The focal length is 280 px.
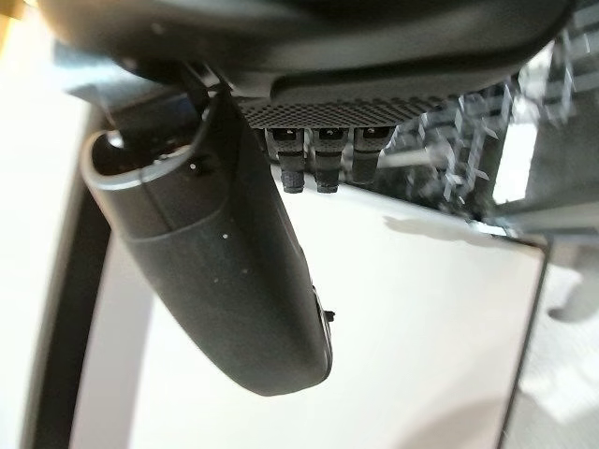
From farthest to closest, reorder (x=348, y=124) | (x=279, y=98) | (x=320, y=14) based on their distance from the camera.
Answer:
(x=348, y=124), (x=279, y=98), (x=320, y=14)

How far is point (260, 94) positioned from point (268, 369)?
70 millimetres

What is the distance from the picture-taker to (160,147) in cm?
5.1

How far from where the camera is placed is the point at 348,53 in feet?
0.149

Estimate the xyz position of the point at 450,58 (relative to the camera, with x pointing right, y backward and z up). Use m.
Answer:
(0.026, -0.047, 0.029)

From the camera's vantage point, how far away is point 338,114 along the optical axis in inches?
3.08

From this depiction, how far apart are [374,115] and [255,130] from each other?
0.060 m

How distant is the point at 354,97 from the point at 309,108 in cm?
1.4

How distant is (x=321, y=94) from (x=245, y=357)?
67 mm

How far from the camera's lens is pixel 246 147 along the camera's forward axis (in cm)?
5.7

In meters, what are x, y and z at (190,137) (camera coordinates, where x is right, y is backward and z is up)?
(-0.019, -0.050, 0.017)

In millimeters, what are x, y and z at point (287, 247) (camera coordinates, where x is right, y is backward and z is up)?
(-2, -68, -3)

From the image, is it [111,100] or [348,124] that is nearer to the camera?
[111,100]

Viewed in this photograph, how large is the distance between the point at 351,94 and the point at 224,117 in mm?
28

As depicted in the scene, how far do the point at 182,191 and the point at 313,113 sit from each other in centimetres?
4.5

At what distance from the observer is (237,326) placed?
69mm

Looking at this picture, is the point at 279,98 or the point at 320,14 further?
the point at 279,98

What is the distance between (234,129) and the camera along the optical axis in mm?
54

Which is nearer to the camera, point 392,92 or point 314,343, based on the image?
point 392,92

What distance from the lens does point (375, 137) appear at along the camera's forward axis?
0.126 metres

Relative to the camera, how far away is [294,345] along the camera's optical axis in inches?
3.03

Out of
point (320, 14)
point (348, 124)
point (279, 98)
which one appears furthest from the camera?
point (348, 124)

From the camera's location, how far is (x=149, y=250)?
0.056 metres
